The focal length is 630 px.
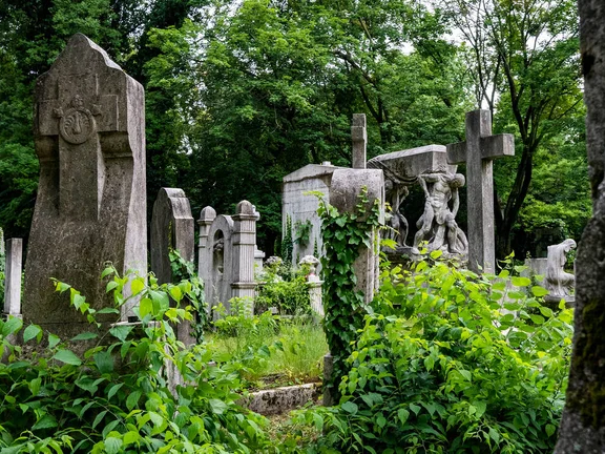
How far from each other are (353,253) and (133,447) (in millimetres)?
2783

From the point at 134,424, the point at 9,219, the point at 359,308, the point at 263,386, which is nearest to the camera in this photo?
the point at 134,424

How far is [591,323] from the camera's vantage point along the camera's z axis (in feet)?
3.80

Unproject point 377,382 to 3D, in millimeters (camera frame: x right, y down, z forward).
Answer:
(509, 1049, 4269)

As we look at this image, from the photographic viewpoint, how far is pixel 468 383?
357 centimetres

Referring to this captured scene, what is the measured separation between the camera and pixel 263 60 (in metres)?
23.5

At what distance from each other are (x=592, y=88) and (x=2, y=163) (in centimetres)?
2195

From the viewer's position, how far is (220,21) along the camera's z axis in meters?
23.6

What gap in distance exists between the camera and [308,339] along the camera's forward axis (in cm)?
804

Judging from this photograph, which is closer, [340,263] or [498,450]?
[498,450]

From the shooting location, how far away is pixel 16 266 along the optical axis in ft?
40.5

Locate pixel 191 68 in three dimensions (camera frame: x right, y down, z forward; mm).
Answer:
(-4099, -5848, 23335)

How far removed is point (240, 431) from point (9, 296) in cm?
1016

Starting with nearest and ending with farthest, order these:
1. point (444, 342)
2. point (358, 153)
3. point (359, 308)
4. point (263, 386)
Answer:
point (444, 342) < point (359, 308) < point (263, 386) < point (358, 153)

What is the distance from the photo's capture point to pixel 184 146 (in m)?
25.8

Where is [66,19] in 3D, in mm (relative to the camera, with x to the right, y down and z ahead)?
(-8128, -7150, 21748)

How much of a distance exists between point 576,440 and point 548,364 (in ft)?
8.64

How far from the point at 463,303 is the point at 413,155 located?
10584mm

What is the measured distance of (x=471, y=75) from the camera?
78.2ft

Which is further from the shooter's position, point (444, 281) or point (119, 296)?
point (444, 281)

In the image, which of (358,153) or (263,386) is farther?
(358,153)

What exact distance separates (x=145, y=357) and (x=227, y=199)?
21266 mm

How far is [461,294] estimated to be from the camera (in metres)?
4.09
